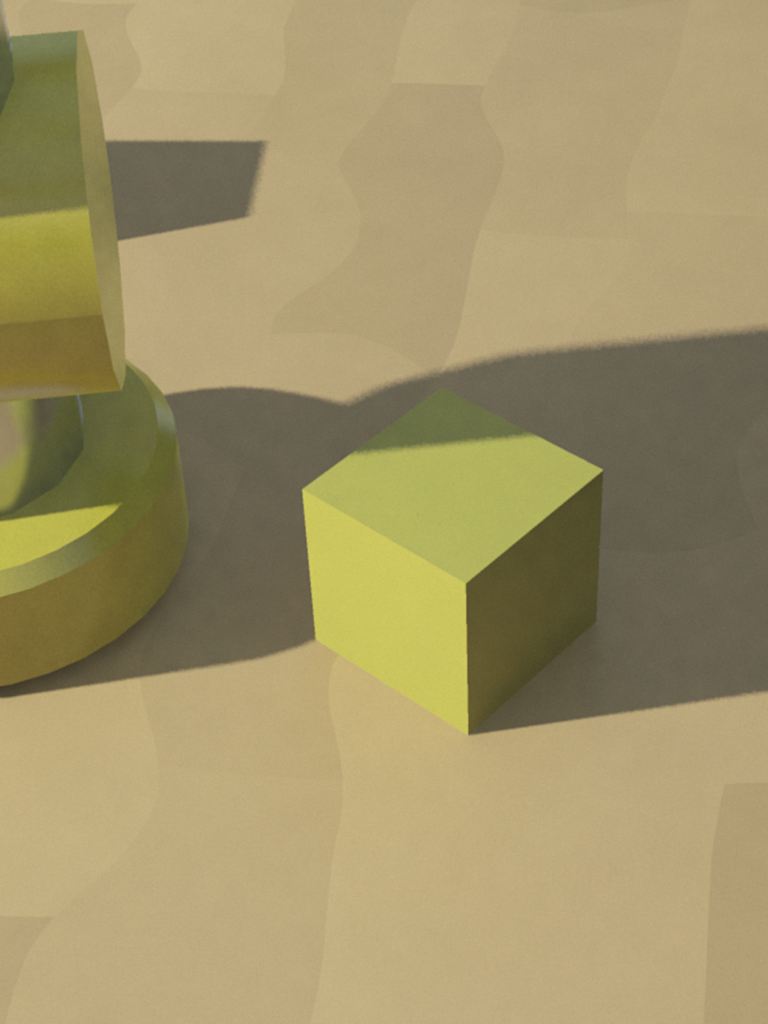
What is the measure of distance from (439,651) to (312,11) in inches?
13.59

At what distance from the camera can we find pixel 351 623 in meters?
0.440

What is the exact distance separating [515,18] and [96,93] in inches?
10.93

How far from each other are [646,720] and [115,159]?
0.287 metres

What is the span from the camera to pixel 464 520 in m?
0.414

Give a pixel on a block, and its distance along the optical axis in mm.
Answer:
(454, 556), 405 mm

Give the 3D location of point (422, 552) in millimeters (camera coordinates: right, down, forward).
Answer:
(8, 9, 407)

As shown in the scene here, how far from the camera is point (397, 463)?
0.429 m

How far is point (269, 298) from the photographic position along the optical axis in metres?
0.560

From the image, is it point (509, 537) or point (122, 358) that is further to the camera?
point (122, 358)

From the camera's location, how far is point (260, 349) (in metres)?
0.541

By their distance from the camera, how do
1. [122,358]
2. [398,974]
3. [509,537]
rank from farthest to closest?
[122,358] > [509,537] > [398,974]

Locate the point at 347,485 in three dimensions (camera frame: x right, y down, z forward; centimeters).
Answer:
(-0.8, -0.6, 42.4)

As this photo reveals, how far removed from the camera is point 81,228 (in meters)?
0.383

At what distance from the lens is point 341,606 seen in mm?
439

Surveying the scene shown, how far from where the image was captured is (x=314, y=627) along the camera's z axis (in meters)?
0.458

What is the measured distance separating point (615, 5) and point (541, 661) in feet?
1.075

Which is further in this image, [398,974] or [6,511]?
[6,511]
